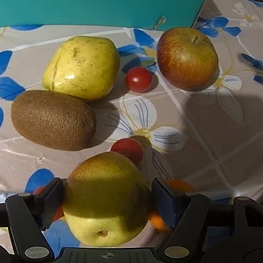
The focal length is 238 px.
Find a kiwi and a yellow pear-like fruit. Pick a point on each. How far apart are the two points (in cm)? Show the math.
Kiwi: pixel (53, 120), depth ≈ 17.1 cm
Yellow pear-like fruit: pixel (82, 68), depth ≈ 18.6 cm
Offset in the image plane ≈ 4.7 cm
Depth offset = 18.6 - 17.1 = 1.5 cm
Distance = √(offset in the image plane² + depth offset²) = √(4.7² + 1.5²) = 4.9 cm
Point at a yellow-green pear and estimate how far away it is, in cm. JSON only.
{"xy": [106, 187], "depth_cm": 12.3}
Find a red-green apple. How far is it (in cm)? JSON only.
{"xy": [187, 58], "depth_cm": 21.0}
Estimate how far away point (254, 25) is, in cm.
38.1
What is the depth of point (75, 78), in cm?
18.7
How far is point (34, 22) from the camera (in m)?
0.271
